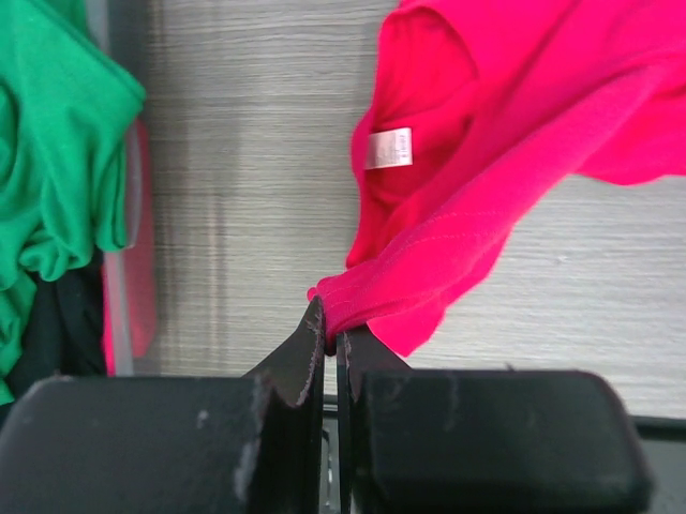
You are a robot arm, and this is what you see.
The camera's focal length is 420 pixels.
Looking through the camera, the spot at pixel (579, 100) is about 25.2 centimeters away.
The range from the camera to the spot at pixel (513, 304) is 31.1 centimeters.
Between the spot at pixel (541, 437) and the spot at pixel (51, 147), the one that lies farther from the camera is the spot at pixel (51, 147).
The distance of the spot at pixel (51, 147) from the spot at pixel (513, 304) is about 30.2 centimeters.
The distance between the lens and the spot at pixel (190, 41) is 29.9 centimeters.
